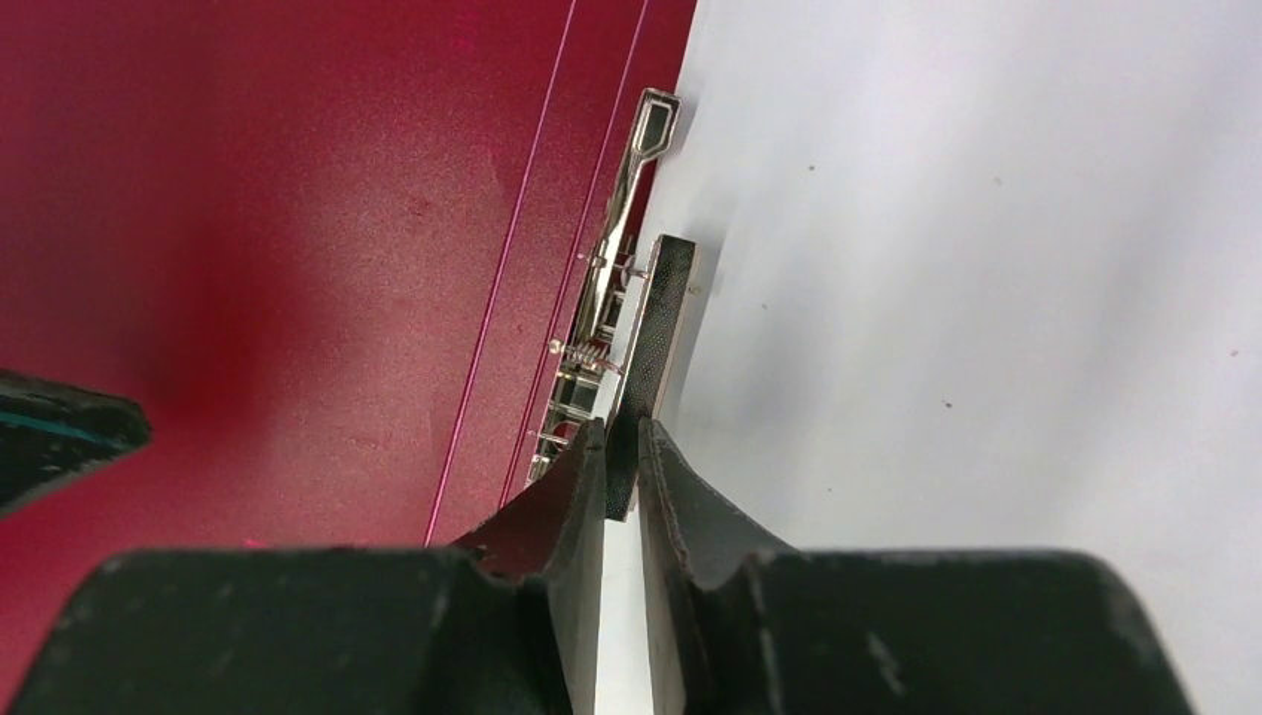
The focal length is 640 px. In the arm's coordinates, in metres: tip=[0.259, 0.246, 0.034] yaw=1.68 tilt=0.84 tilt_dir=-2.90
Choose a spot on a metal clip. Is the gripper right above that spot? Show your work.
Metal clip: pixel (603, 319)
Where the gripper would land: (637, 419)
Error right in the image ≈ -0.008 m
Error up in the image ≈ 0.026 m
Image right, in the arm's axes = (cos(yaw), sin(yaw)) = (cos(1.68), sin(1.68)) = (-0.109, 0.994)
Image up, in the arm's axes = (-sin(yaw), cos(yaw)) = (-0.994, -0.109)
Move = error right × image right + error up × image up = -0.008 × (-0.109, 0.994) + 0.026 × (-0.994, -0.109) = (-0.025, -0.011) m
Goal = tip + move = (0.259, 0.246) + (-0.025, -0.011) = (0.234, 0.235) m
Distance to move = √((-0.025)² + (-0.011)²) = 0.027 m
Lined up (within 0.02 m)? 0.027 ≥ 0.02, so no
